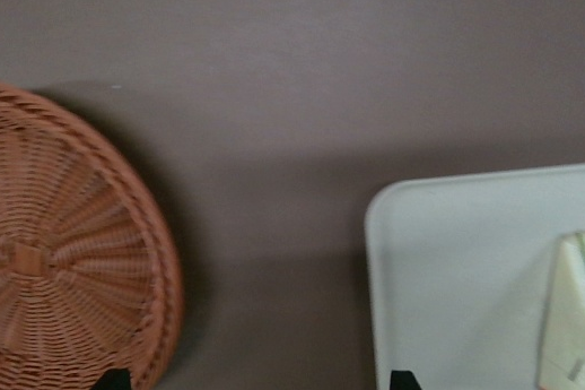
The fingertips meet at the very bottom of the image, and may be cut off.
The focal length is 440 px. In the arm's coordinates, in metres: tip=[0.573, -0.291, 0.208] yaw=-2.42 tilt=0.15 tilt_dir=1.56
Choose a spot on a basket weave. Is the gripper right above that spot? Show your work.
Basket weave: pixel (57, 274)
Going straight down, the gripper lands at: (305, 228)
Offset right in the picture ≈ -0.218 m
Offset up in the picture ≈ -0.040 m
Picture right, in the arm's axes = (cos(yaw), sin(yaw)) = (cos(-2.42), sin(-2.42)) = (-0.751, -0.661)
Picture up, in the arm's axes = (-sin(yaw), cos(yaw)) = (0.661, -0.751)
Move = offset right · picture right + offset up · picture up = -0.218 · (-0.751, -0.661) + (-0.040) · (0.661, -0.751) = (0.137, 0.174) m
New position = tip + move = (0.573, -0.291) + (0.137, 0.174) = (0.710, -0.117) m
Length of the move = √(0.137² + 0.174²) = 0.221 m
Lined up (within 0.02 m)? 0.221 ≥ 0.02, so no
